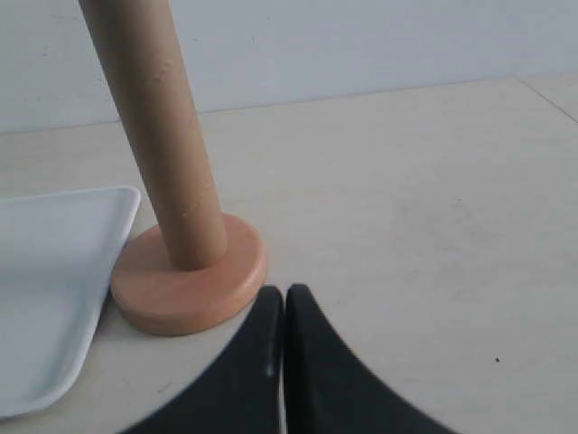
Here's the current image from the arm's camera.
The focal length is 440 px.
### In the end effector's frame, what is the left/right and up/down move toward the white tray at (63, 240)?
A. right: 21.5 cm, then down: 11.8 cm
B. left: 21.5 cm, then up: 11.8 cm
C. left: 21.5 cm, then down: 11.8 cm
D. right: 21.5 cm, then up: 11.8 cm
C

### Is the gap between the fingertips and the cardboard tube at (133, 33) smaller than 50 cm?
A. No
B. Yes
B

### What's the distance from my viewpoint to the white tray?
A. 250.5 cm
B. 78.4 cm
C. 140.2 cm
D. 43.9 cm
D

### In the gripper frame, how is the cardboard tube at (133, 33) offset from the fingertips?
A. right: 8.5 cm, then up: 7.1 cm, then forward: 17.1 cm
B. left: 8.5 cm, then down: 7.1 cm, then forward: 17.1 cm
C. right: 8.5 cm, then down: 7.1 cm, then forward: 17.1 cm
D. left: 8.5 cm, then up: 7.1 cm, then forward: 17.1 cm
D

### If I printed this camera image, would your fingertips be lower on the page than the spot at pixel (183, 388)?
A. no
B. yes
A

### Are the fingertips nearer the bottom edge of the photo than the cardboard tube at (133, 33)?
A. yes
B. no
A

